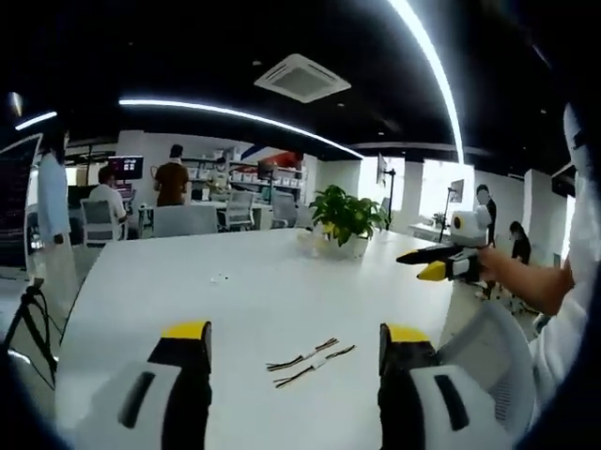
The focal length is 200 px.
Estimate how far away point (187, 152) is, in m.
4.651
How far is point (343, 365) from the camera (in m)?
0.292
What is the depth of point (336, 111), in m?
3.527
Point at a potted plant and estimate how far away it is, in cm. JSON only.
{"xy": [347, 217], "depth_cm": 87.0}
